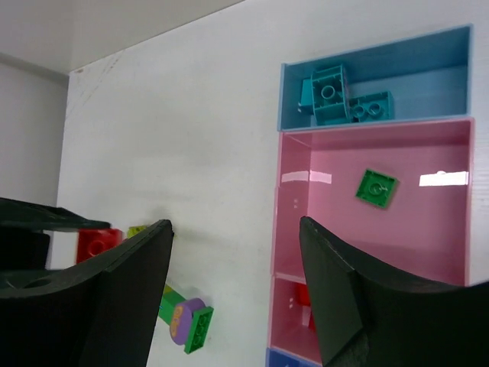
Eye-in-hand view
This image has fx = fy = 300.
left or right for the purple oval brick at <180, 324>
Left.
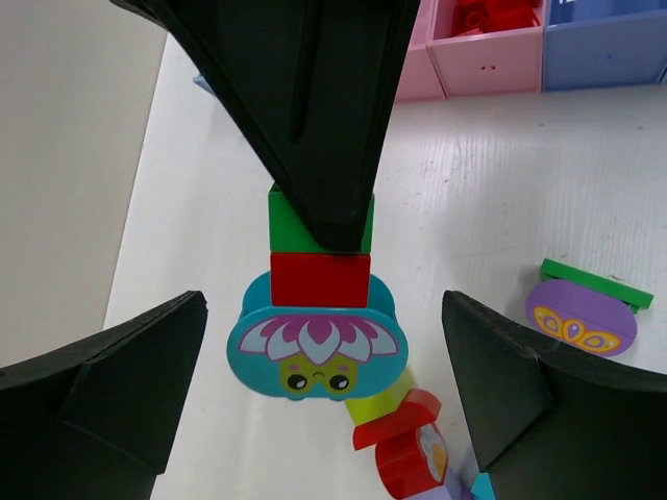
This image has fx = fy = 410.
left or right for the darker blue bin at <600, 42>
Right.
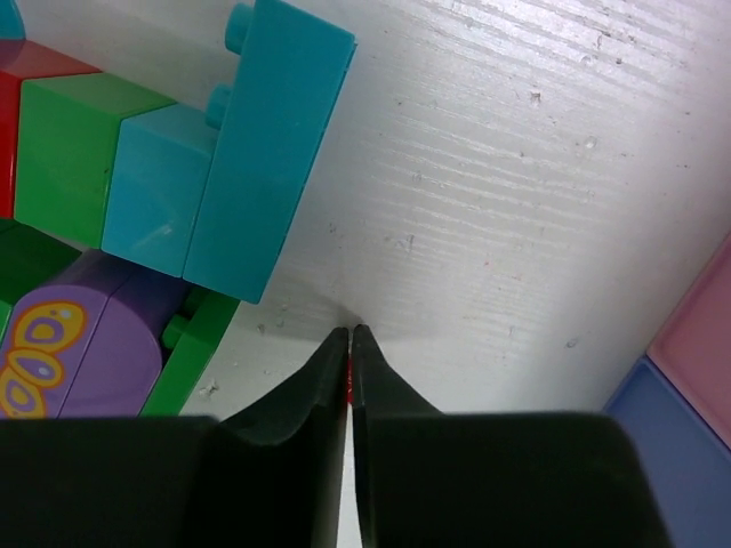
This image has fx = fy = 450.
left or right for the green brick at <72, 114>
Left.
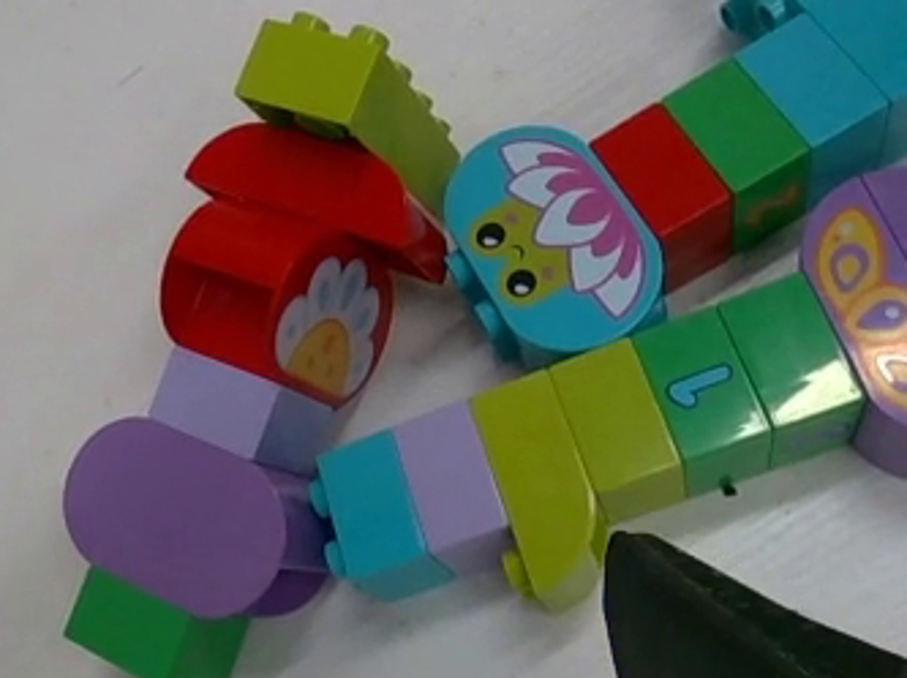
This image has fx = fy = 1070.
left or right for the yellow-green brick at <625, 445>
Right.
